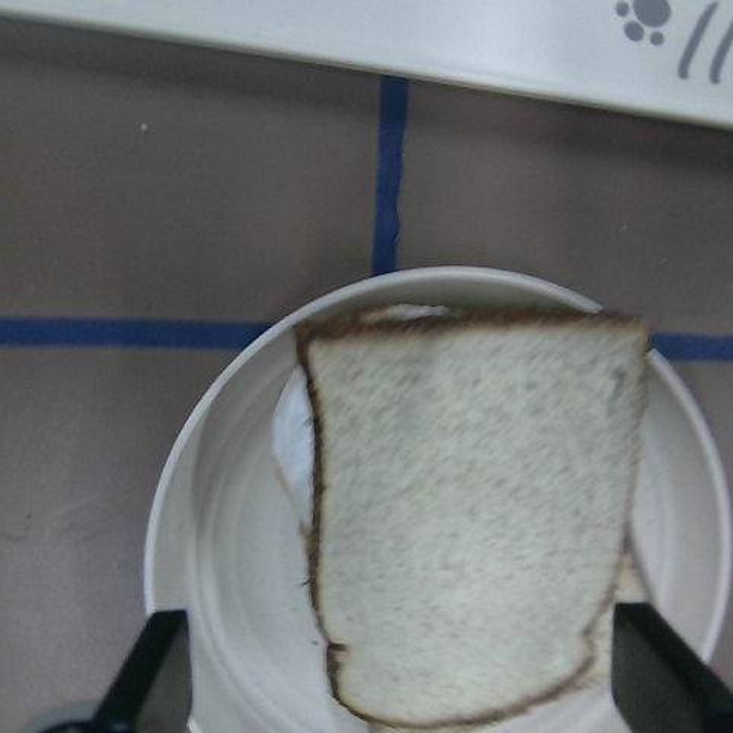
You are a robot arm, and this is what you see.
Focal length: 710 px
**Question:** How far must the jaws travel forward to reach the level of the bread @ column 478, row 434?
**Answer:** 5.4 centimetres.

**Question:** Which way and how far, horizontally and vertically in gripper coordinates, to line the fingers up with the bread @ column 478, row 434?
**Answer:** Right by 2.8 centimetres, then up by 3.2 centimetres.

